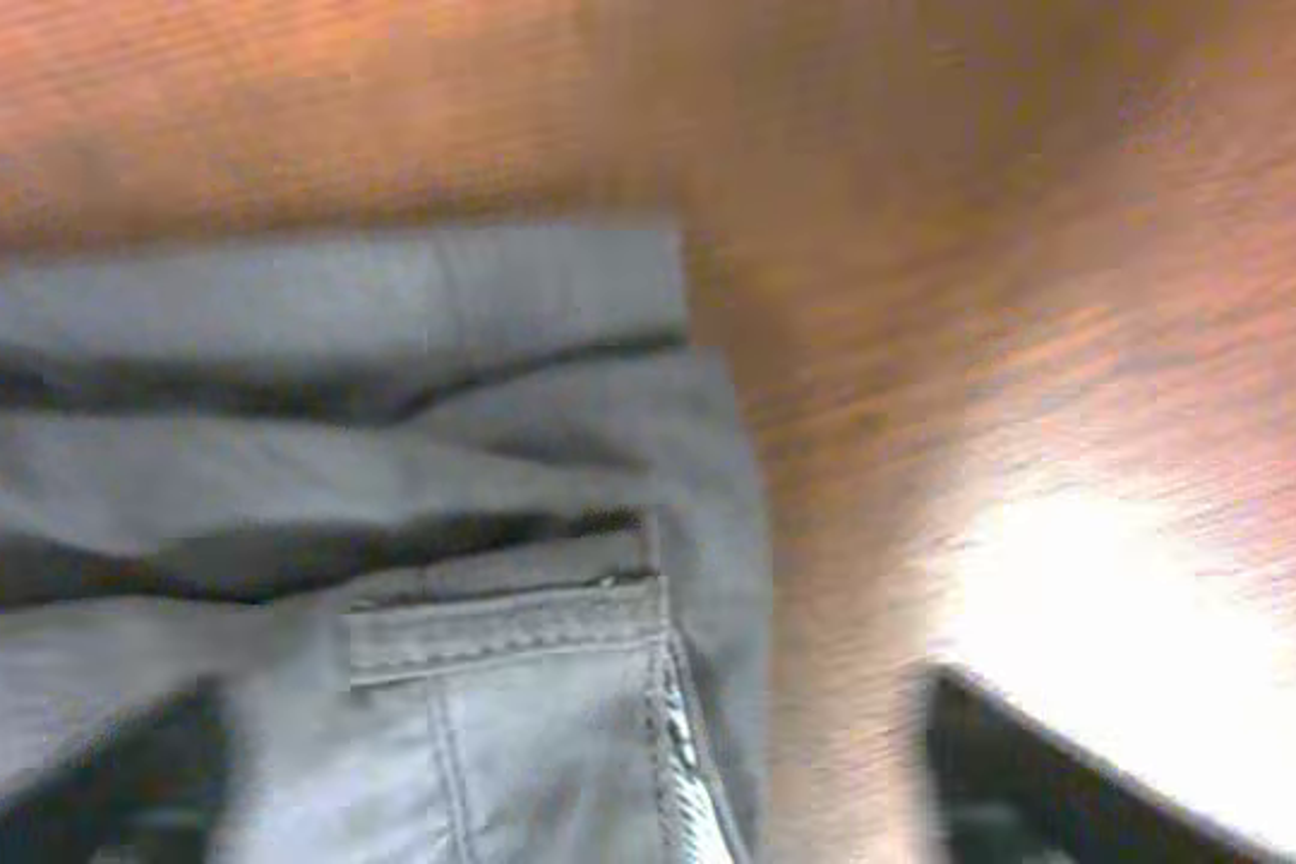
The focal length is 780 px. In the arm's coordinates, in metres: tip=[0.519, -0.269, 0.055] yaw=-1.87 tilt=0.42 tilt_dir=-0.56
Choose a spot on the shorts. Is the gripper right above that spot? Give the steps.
Shorts: pixel (462, 598)
Going straight down, the gripper lands at: (550, 608)
Error right in the picture ~ -0.015 m
Error up in the picture ~ 0.002 m
Picture right, in the arm's axes = (cos(yaw), sin(yaw)) = (cos(-1.87), sin(-1.87)) = (-0.295, -0.956)
Picture up, in the arm's axes = (-sin(yaw), cos(yaw)) = (0.956, -0.295)
Move = error right * picture right + error up * picture up = -0.015 * (-0.295, -0.956) + 0.002 * (0.956, -0.295) = (0.006, 0.014) m
New position = tip + move = (0.519, -0.269) + (0.006, 0.014) = (0.525, -0.255) m
Length of the move = sqrt(0.006**2 + 0.014**2) = 0.015 m
Lined up (within 0.02 m)? 0.015 < 0.02, so yes
